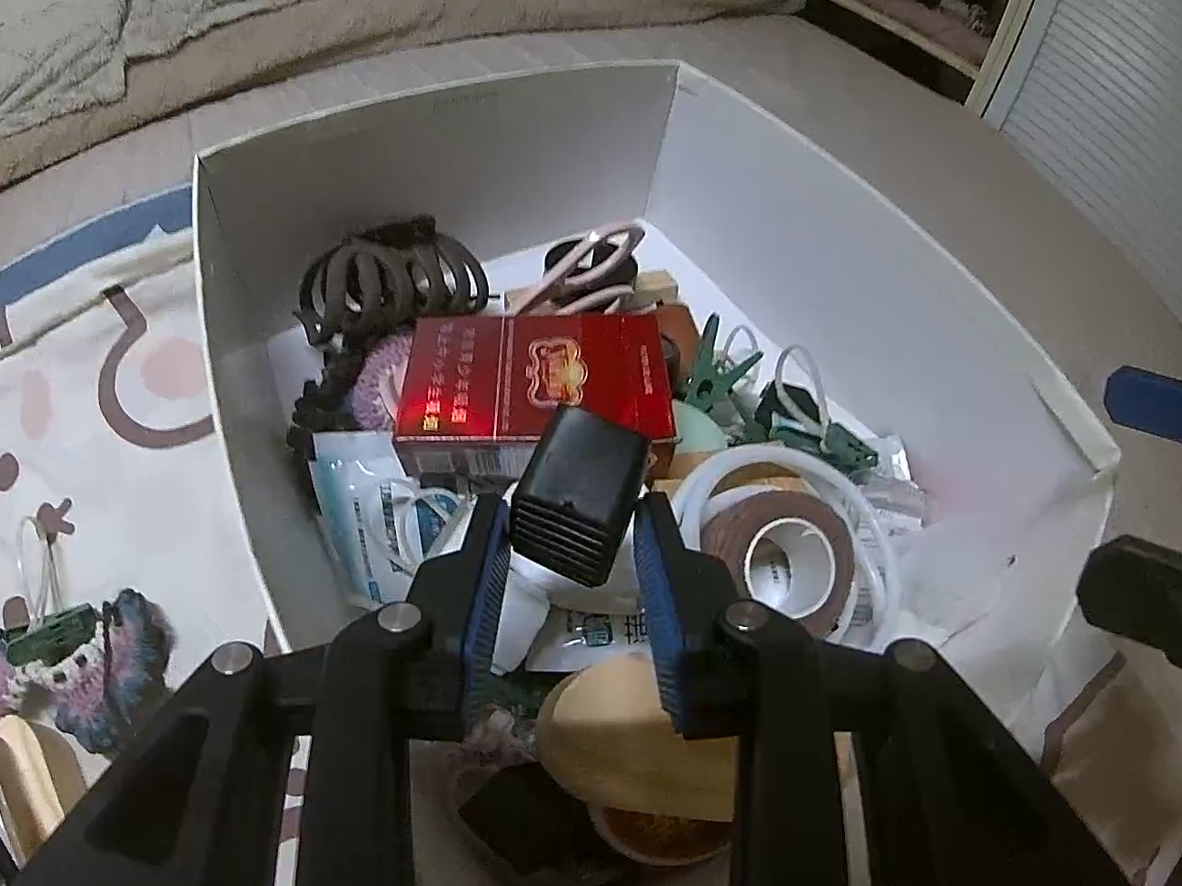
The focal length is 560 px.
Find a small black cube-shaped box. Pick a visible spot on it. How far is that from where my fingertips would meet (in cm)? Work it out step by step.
Where the fingertips would meet: at (567, 519), depth: about 13.1 cm
Small black cube-shaped box: at (574, 500), depth: about 11.3 cm
Ahead = object depth - fingertip depth = 11.3 - 13.1 = -1.8 cm
Right of the fingertips: about 0.1 cm
Down from the fingertips: about -0.9 cm
Straight-line distance = sqrt(ahead^2 + right^2 + down^2) = sqrt((-1.8)^2 + 0.1^2 + (-0.9)^2) = 2.0 cm
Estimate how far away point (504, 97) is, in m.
0.236
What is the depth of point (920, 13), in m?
0.747
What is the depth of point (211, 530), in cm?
19.4
